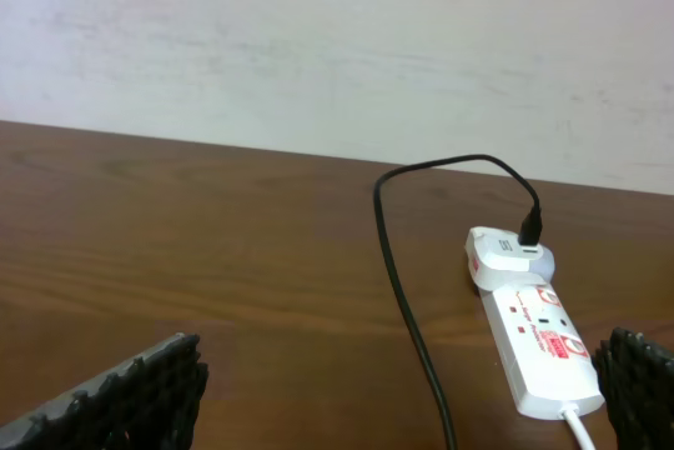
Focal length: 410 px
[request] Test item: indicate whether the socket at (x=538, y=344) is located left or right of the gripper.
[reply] right
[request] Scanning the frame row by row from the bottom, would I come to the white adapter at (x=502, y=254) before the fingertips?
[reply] No.
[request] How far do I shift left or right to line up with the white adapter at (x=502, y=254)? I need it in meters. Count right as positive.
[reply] 0.097
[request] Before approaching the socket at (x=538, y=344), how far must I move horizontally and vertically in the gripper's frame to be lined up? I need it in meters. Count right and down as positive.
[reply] 0.110, 0.138
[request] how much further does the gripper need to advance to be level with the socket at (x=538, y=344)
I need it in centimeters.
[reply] 16.8
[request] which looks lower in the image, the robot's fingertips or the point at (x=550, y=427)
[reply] The point at (x=550, y=427).
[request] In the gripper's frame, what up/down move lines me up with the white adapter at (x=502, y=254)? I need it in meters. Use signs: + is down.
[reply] 0.102
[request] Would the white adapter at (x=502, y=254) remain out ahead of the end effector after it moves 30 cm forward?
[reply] No.
